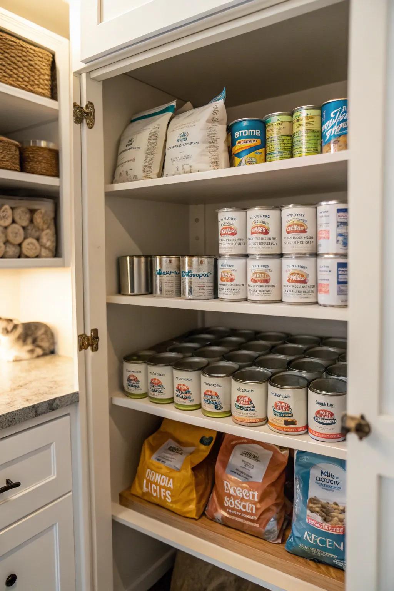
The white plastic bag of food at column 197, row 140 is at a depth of 121 cm.
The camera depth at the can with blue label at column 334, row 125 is 105 cm.
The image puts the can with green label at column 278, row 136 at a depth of 114 cm.
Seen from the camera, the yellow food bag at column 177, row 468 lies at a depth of 139 cm.
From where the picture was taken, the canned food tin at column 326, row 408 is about 110 cm away.
